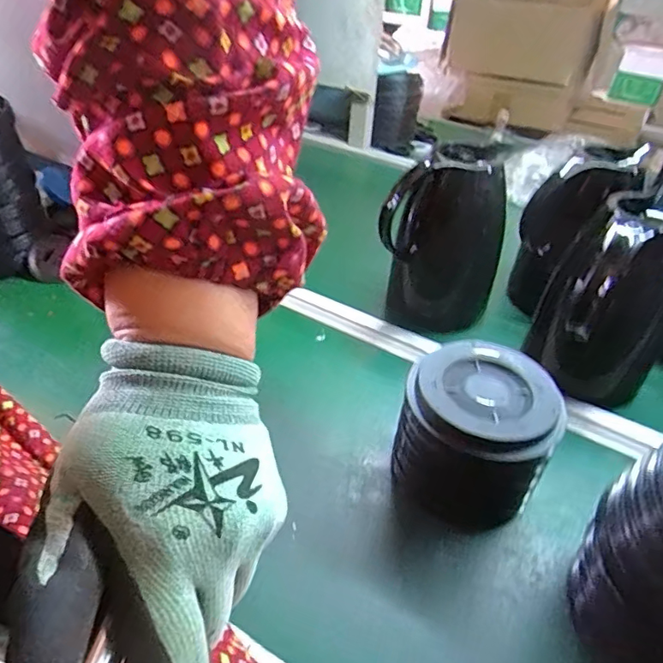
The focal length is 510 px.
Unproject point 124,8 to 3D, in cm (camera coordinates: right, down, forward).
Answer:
(-7.0, -11.0, 17.3)

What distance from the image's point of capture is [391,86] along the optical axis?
1.08m

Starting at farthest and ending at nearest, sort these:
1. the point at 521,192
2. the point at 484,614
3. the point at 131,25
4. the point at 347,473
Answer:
1. the point at 521,192
2. the point at 347,473
3. the point at 484,614
4. the point at 131,25

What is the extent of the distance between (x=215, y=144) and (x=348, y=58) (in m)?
0.98

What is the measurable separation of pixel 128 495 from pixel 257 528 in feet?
0.16

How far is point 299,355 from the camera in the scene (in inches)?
23.18

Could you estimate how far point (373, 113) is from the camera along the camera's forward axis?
1.07 meters

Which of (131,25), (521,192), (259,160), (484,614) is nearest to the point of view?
(131,25)

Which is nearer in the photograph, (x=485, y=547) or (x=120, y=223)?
(x=120, y=223)

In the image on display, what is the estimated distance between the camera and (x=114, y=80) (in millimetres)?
191

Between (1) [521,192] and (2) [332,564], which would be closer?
(2) [332,564]

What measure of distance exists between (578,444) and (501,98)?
5.212ft

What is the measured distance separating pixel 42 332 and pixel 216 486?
1.668 ft

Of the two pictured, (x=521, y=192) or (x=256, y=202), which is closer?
(x=256, y=202)

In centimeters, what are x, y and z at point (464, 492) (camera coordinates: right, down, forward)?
(11.2, 13.5, 42.8)

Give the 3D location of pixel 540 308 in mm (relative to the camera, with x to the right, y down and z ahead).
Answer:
(253, -27, 616)

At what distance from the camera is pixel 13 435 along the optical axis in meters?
0.38

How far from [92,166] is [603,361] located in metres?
0.53

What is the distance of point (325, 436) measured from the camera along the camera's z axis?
49.9cm

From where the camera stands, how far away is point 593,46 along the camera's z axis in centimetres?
174.8

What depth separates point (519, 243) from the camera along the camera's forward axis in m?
0.63

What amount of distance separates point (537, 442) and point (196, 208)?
0.972 ft

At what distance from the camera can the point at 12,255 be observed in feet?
2.16
